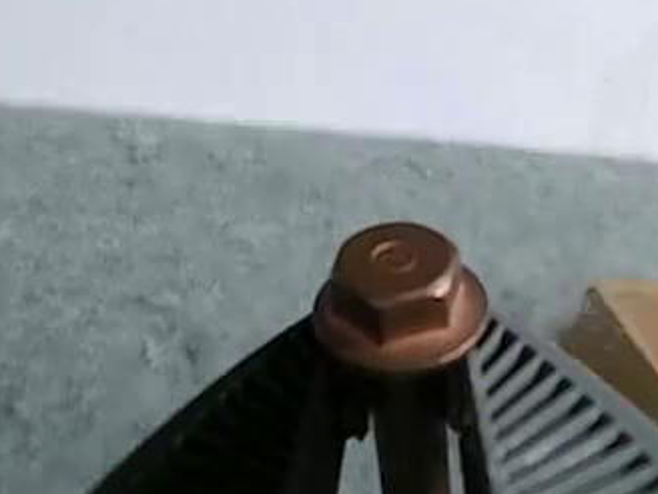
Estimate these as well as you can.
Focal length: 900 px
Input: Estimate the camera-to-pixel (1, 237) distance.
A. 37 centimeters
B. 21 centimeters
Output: A. 37 centimeters
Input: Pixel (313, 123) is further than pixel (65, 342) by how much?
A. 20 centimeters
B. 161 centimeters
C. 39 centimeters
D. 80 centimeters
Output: A. 20 centimeters
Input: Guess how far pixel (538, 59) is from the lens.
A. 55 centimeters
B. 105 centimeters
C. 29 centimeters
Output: A. 55 centimeters
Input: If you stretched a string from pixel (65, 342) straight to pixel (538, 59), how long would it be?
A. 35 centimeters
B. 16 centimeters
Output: A. 35 centimeters
